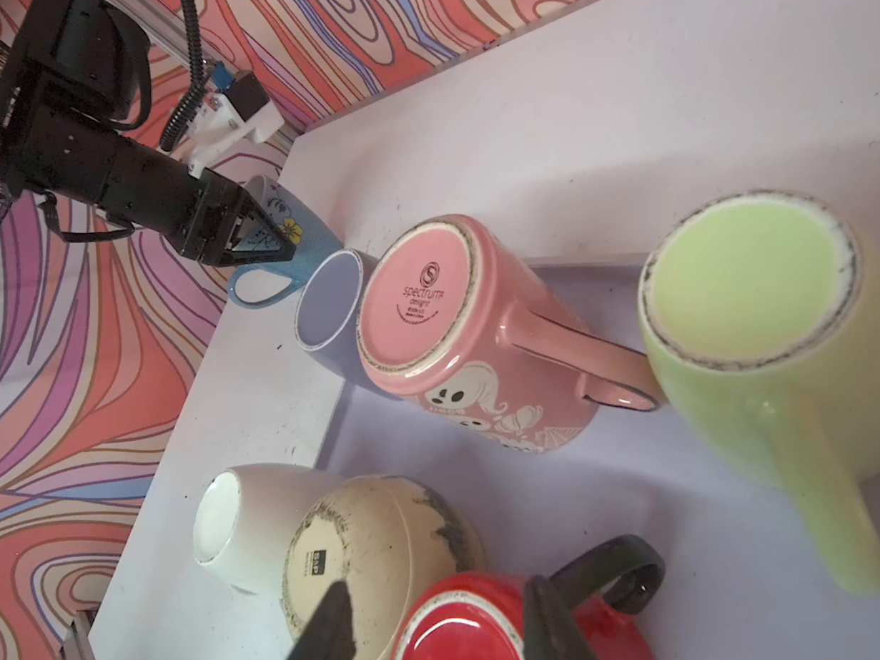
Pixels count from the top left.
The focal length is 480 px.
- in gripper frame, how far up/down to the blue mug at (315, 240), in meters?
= down: 0.060
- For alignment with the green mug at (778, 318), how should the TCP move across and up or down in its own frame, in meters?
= right: 0.099, then up: 0.031
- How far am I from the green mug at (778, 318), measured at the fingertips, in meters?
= 0.118
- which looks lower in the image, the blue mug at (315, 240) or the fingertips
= the fingertips
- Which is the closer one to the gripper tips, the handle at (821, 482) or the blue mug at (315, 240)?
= handle
